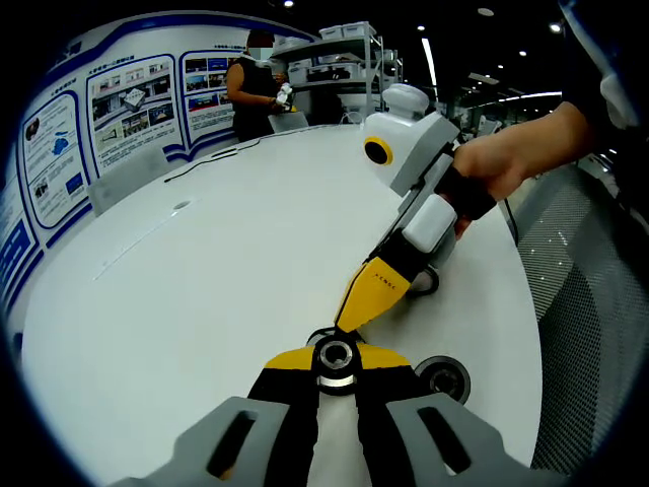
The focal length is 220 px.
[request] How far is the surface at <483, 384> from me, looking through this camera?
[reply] Roughly 10.1 cm.
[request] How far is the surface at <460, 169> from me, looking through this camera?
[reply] Roughly 13.0 cm.
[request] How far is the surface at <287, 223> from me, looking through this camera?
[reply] Roughly 27.8 cm.
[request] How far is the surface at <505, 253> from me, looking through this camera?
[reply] Roughly 21.1 cm.
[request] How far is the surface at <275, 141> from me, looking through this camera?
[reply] Roughly 92.1 cm.
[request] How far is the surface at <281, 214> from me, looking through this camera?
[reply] Roughly 30.1 cm.
